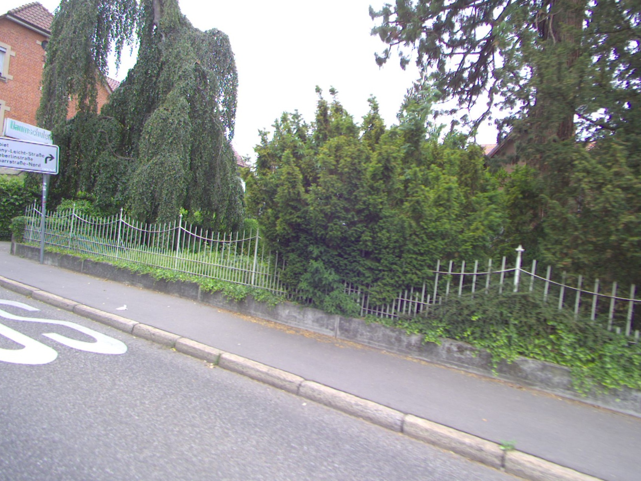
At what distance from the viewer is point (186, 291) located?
26.7 ft

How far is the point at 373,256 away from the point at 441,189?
136 cm

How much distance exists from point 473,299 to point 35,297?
7.62 meters

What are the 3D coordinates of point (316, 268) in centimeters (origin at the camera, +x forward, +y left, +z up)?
(626, 6, -43)

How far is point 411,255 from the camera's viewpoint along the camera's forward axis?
5711 millimetres

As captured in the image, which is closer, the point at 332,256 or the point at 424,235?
the point at 424,235

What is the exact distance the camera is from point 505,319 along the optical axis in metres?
5.09

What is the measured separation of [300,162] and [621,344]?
196 inches

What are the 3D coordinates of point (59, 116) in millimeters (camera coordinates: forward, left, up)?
(12938, 8376, 3807)

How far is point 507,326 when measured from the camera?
508cm

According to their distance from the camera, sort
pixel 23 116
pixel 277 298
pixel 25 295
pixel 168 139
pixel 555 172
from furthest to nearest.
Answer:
pixel 23 116 > pixel 168 139 > pixel 25 295 > pixel 277 298 > pixel 555 172

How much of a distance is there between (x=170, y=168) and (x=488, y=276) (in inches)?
383

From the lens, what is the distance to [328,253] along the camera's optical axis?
6376mm

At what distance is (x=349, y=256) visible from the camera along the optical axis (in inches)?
246

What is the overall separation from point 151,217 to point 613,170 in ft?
45.6

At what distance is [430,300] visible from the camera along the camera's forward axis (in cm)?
576

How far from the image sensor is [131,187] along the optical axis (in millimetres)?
14276

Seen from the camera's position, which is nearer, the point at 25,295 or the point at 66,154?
the point at 25,295

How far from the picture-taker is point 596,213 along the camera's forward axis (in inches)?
177

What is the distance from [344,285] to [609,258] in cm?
361

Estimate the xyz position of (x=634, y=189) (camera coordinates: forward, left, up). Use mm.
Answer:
(4714, -3784, 591)

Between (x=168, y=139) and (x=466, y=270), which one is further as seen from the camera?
(x=168, y=139)

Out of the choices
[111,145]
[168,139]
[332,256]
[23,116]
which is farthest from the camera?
[23,116]
